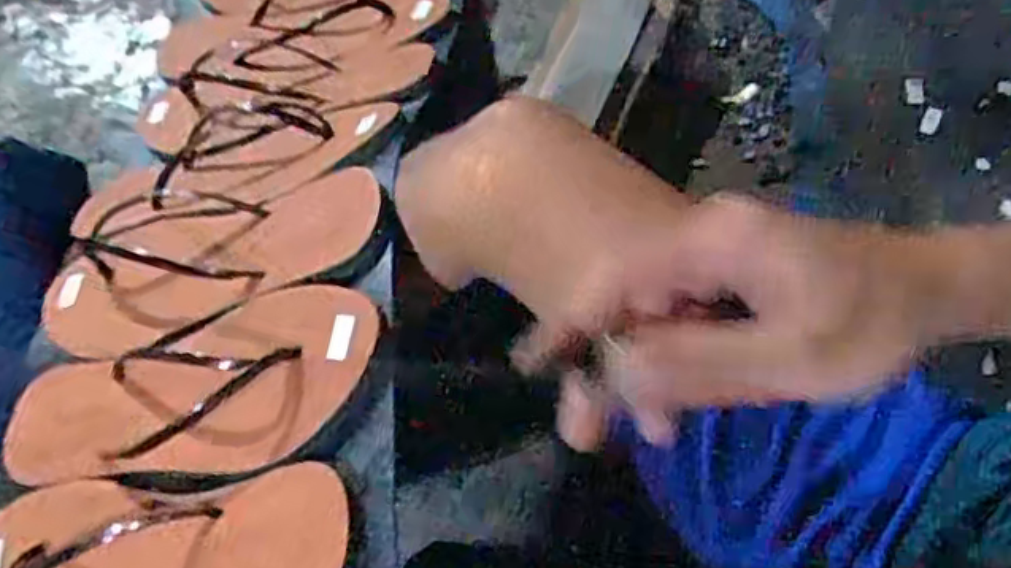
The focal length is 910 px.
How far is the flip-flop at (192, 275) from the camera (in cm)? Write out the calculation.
Edges: (43, 306), (379, 186)
Actual size: about 21.8 cm
Size in the image = sqrt((379 - 43)^2 + (306 - 186)^2) = 357 px
Depth = focal length * actual size / size in the image = 910 * 21.8 / 357 = 55.6 cm
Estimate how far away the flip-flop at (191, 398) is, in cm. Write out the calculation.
Edges: (1, 456), (384, 326)
Actual size: about 22.4 cm
Size in the image = sqrt((384 - 1)^2 + (456 - 326)^2) = 404 px
Depth = focal length * actual size / size in the image = 910 * 22.4 / 404 = 50.5 cm
